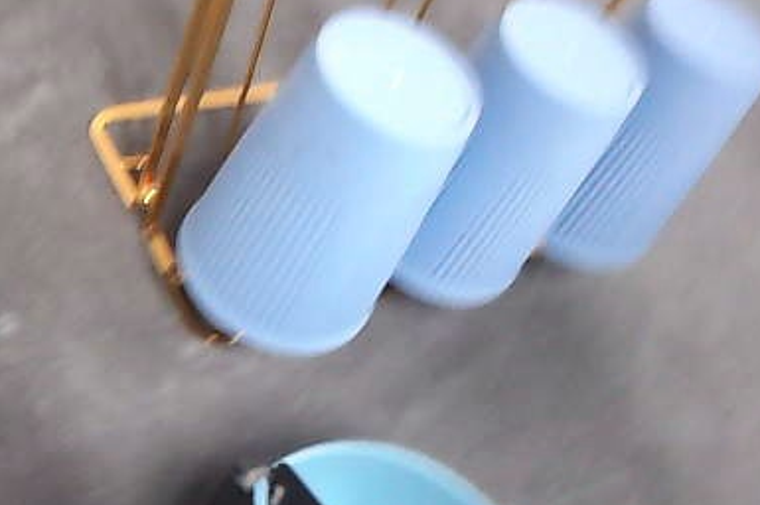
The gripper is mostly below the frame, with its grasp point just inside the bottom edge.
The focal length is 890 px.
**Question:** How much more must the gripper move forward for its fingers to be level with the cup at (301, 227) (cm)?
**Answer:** approximately 18.3 cm

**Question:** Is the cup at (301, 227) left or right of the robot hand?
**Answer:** right

